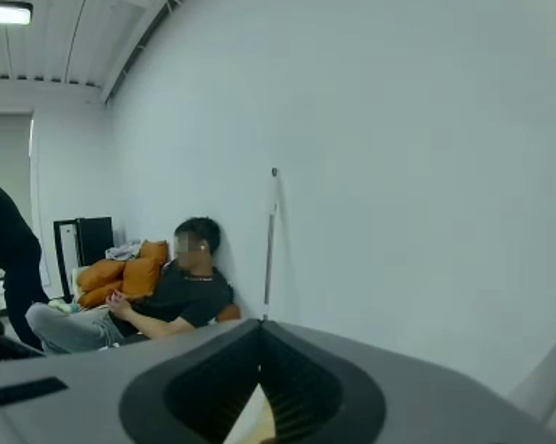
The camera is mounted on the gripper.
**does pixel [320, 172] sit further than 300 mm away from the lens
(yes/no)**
yes

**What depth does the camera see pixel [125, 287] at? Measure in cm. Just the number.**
135.2

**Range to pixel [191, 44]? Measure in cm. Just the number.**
104.6

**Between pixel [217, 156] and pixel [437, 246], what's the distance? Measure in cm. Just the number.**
92.0

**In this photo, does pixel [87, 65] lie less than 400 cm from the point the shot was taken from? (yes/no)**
yes

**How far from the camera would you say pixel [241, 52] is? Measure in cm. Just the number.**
82.2

